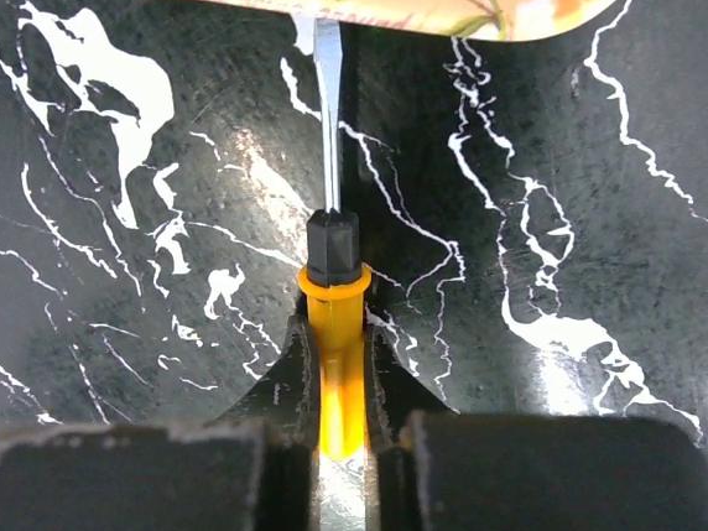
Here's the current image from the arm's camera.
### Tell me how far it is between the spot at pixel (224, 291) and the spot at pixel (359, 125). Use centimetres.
6.7 centimetres.

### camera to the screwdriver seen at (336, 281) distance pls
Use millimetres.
123 millimetres.

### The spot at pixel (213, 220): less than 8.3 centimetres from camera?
No.

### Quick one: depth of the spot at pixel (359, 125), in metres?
0.119 metres.

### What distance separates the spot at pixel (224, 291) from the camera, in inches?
5.9 inches.

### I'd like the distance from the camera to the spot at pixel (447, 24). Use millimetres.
102 millimetres.

